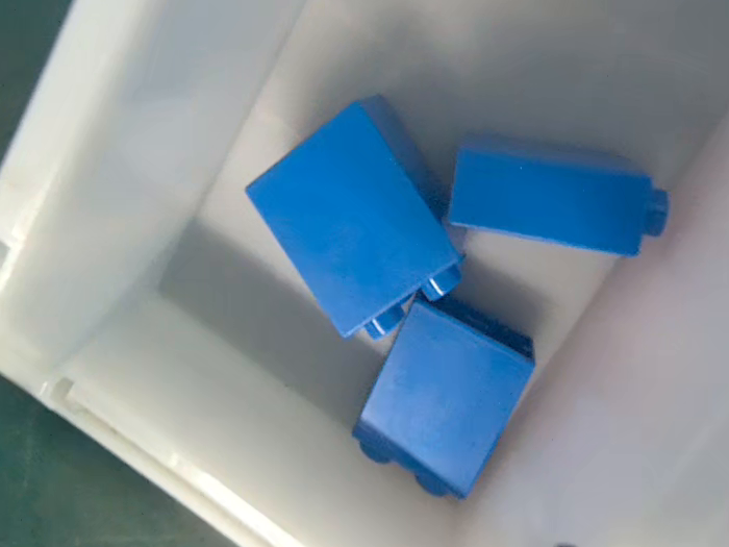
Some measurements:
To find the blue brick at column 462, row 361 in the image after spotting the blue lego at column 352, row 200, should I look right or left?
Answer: Right.
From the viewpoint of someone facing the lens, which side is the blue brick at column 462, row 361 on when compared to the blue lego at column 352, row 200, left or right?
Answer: Left.
